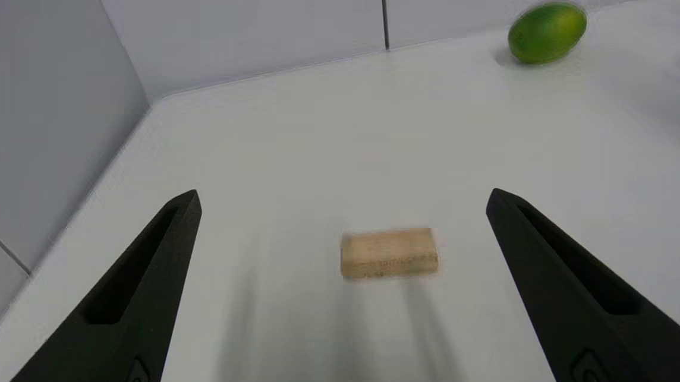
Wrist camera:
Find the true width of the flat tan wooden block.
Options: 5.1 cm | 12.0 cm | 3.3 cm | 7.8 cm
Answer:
3.3 cm
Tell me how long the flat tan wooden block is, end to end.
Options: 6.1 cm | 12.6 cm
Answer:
6.1 cm
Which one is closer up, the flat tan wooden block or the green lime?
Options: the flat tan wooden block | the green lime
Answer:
the flat tan wooden block
